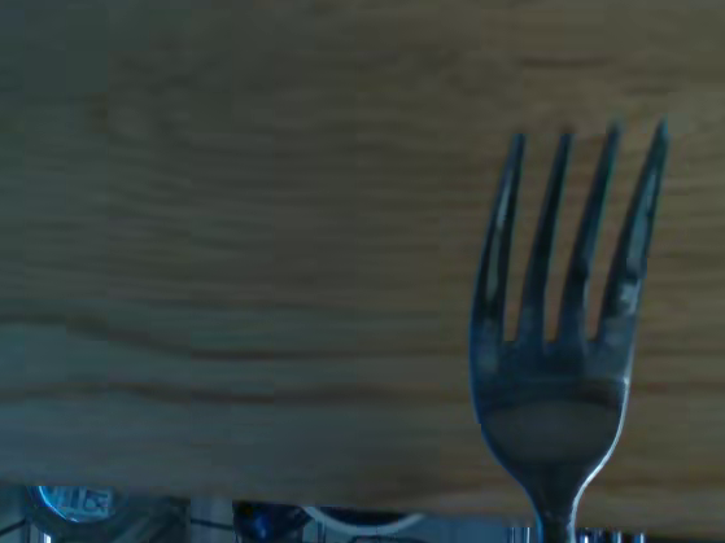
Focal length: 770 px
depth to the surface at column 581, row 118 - 18.4 cm
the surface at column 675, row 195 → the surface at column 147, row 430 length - 14.0 cm
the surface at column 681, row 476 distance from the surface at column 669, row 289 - 4.2 cm
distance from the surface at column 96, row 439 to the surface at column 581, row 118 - 14.4 cm
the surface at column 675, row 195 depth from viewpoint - 18.0 cm
